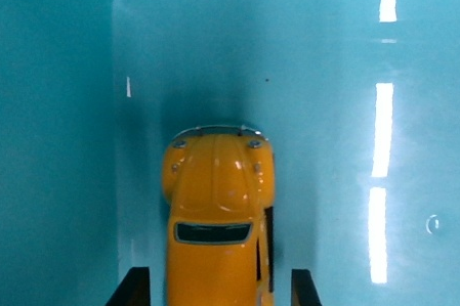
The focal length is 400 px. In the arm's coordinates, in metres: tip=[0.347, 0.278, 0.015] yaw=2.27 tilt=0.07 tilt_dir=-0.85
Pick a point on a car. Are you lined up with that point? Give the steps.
Car: at (218, 237)
Where the gripper would land: (220, 288)
Gap right in the picture ~ 0.003 m
Gap up in the picture ~ 0.029 m
Picture right, in the arm's axes = (cos(yaw), sin(yaw)) = (cos(2.27), sin(2.27)) = (-0.644, 0.765)
Picture up, in the arm's axes = (-sin(yaw), cos(yaw)) = (-0.765, -0.644)
Move = gap right * picture right + gap up * picture up = 0.003 * (-0.644, 0.765) + 0.029 * (-0.765, -0.644) = (-0.024, -0.016) m
Goal = tip + move = (0.347, 0.278) + (-0.024, -0.016) = (0.323, 0.262) m
Distance to move = sqrt((-0.024)**2 + (-0.016)**2) = 0.029 m
Lined up (within 0.02 m)? 0.029 >= 0.02, so no
